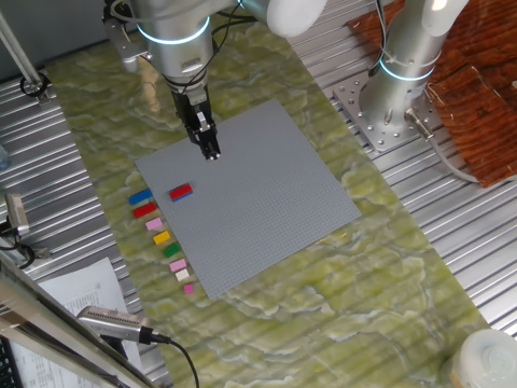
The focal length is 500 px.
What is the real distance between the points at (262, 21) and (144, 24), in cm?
15.8
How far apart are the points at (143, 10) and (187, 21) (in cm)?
5.7
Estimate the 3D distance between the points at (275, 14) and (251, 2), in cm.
4.2
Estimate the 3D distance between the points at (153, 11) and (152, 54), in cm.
9.4
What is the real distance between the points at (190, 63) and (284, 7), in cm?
18.1
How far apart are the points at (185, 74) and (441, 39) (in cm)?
54.3
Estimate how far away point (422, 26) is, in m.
0.95
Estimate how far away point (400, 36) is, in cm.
100.2
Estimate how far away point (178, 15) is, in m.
0.64
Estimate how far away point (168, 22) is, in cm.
64.7
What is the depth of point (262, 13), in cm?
63.5
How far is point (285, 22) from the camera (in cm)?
63.0
